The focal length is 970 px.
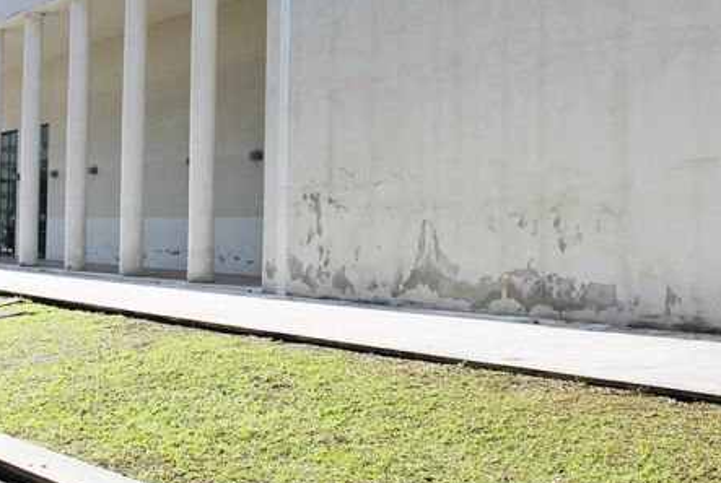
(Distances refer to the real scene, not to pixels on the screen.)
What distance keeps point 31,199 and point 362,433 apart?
61.5 feet

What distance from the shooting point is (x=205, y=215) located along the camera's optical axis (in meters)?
17.3

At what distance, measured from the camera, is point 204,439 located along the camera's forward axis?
6.45 meters

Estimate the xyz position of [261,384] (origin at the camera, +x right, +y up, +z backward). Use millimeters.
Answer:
(-774, -1104, -7558)

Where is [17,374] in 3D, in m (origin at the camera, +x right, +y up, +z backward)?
(-3.20, -1.25, -8.89)

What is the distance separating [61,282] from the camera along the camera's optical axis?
1653cm

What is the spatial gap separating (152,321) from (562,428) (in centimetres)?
584

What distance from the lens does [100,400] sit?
7.70m

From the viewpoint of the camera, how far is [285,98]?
15.3m

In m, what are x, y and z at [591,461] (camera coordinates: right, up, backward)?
(1.22, -1.17, -5.43)

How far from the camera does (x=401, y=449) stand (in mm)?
5918

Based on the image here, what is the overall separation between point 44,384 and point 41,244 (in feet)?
73.5

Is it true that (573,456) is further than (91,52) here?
No

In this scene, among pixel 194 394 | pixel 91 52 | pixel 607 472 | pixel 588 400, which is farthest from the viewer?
pixel 91 52

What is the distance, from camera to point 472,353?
8.02 meters

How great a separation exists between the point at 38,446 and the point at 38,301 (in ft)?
21.0

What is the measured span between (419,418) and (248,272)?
15.1 m

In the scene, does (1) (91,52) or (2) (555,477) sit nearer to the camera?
(2) (555,477)

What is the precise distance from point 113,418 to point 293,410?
1.41 metres

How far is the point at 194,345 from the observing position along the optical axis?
914 centimetres

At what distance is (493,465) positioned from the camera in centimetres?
553

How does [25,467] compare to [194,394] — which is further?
[194,394]

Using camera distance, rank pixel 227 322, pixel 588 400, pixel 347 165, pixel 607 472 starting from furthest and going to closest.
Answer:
1. pixel 347 165
2. pixel 227 322
3. pixel 588 400
4. pixel 607 472
